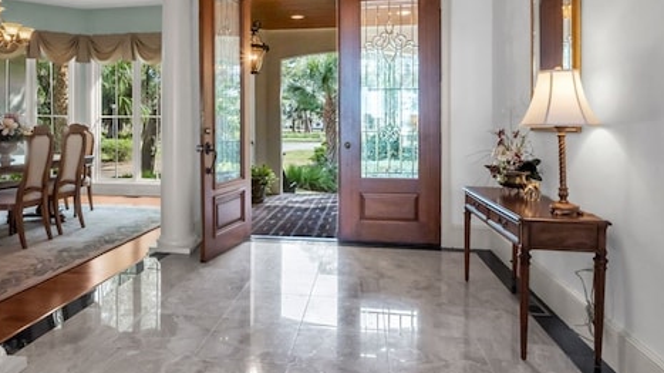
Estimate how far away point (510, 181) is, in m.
2.995
